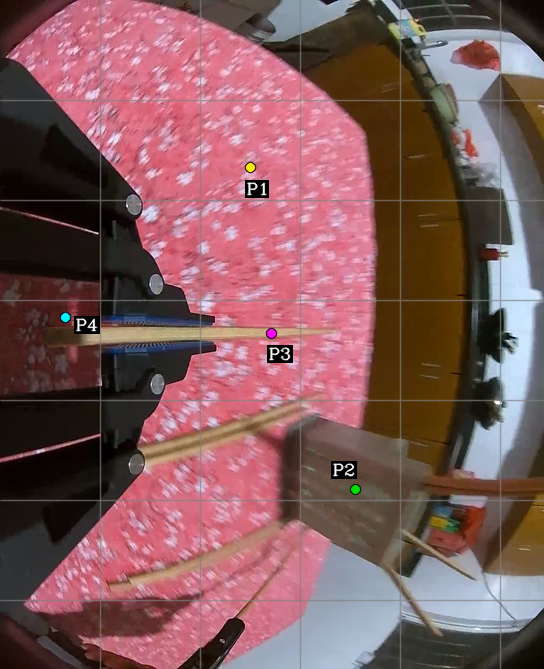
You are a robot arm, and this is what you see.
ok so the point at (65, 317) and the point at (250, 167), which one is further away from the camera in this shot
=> point at (250, 167)
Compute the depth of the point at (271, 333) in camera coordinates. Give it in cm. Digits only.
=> 16.6
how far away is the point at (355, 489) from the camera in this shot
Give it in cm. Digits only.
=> 18.6
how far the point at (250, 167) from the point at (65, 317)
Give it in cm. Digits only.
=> 18.1
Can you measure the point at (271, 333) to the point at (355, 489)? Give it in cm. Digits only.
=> 15.5
